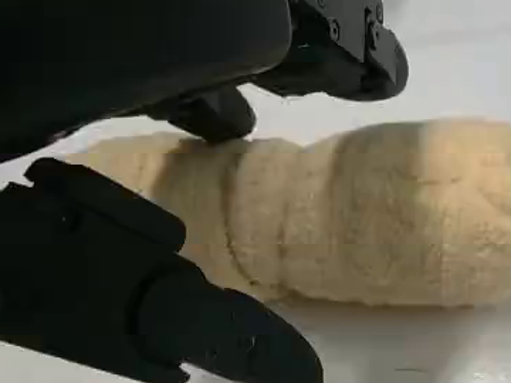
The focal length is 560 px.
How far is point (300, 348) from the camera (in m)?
0.125
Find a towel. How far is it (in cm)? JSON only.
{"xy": [364, 214], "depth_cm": 17.0}
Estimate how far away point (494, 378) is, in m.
0.172
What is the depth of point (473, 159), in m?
0.165
